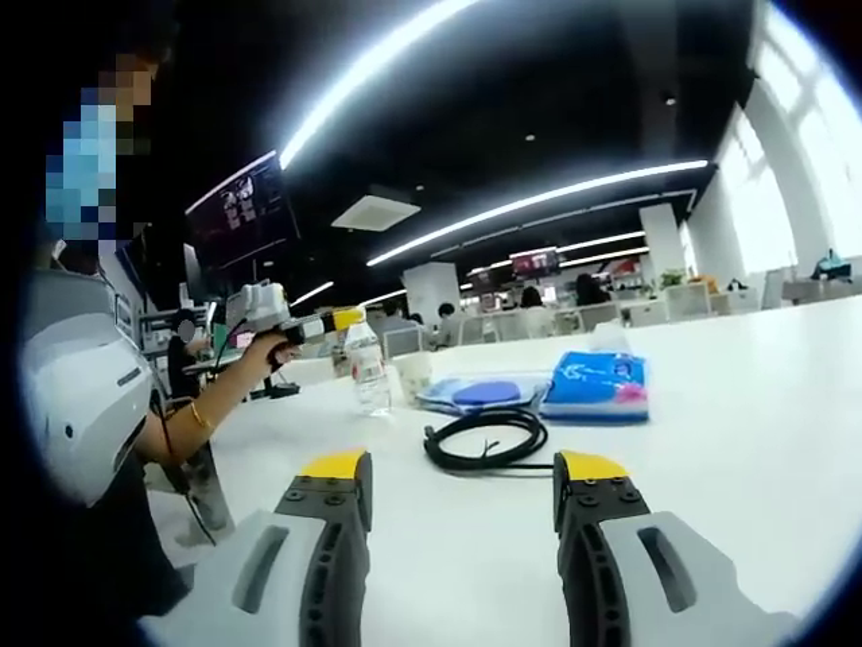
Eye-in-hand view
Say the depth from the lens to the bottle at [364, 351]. 428 millimeters
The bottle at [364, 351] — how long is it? 148 millimeters
